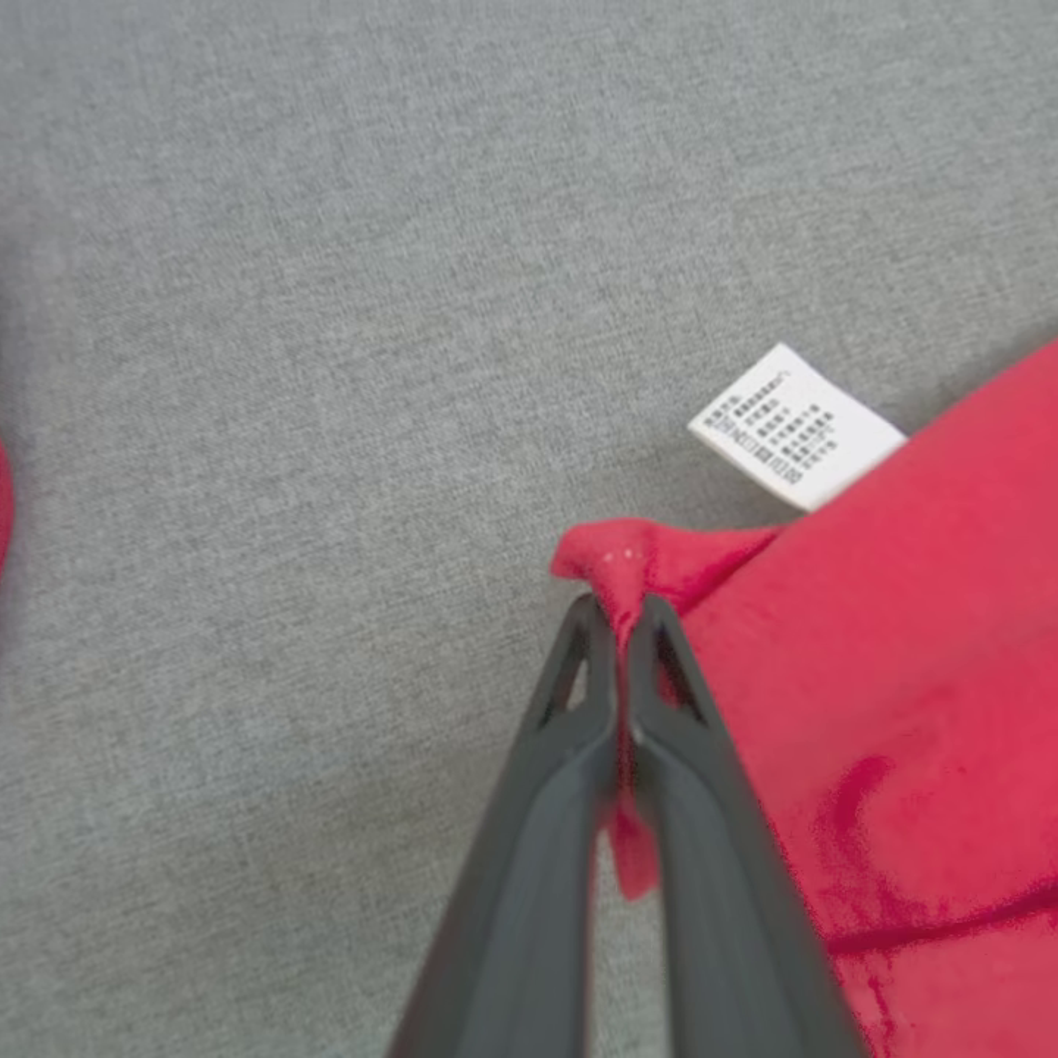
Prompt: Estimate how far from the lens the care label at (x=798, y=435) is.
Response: 13.1 centimetres, roughly.

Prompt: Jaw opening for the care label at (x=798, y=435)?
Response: roughly 2.8 centimetres

